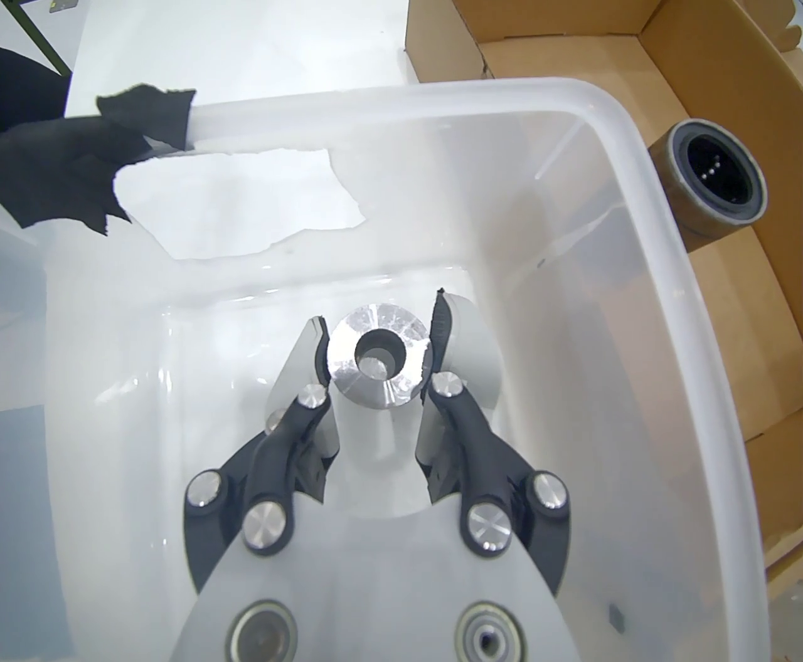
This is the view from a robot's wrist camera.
Input: Let me know whether the silver bushing at pixel 376,392 exceeds 0.02 metres in width. True or false?
Output: True.
Input: What is the distance between the bin at pixel 659,207 and the silver bushing at pixel 376,392, measured point to point? Answer in m.
Output: 0.10
